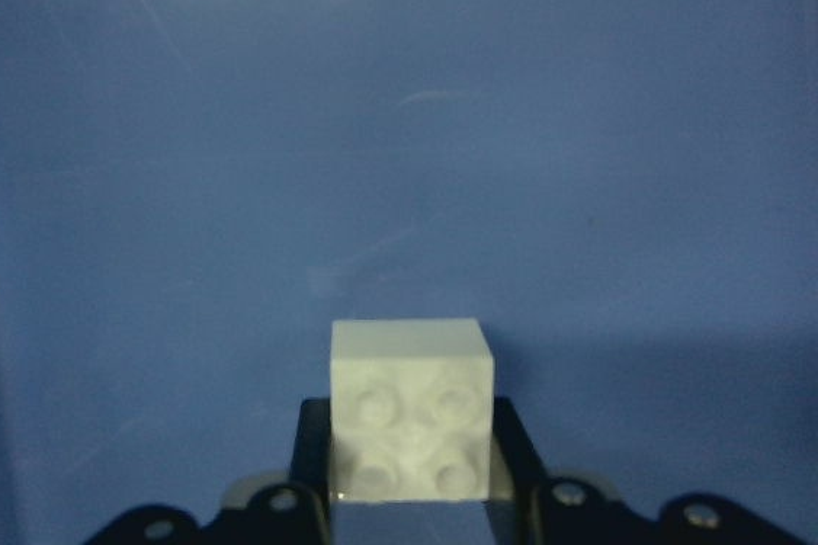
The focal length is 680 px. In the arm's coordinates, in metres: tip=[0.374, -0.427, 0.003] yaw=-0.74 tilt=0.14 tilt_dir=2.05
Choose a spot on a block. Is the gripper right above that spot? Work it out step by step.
Block: pixel (413, 381)
Where the gripper would land: (405, 439)
Gap right in the picture ≈ 0.004 m
Gap up in the picture ≈ 0.024 m
Picture right, in the arm's axes = (cos(yaw), sin(yaw)) = (cos(-0.74), sin(-0.74)) = (0.738, -0.674)
Picture up, in the arm's axes = (-sin(yaw), cos(yaw)) = (0.674, 0.738)
Move = gap right * picture right + gap up * picture up = 0.004 * (0.738, -0.674) + 0.024 * (0.674, 0.738) = (0.019, 0.015) m
New position = tip + move = (0.374, -0.427) + (0.019, 0.015) = (0.393, -0.412) m
Length of the move = sqrt(0.019^2 + 0.015^2) = 0.024 m
Lined up (within 0.02 m)? 0.024 >= 0.02, so no
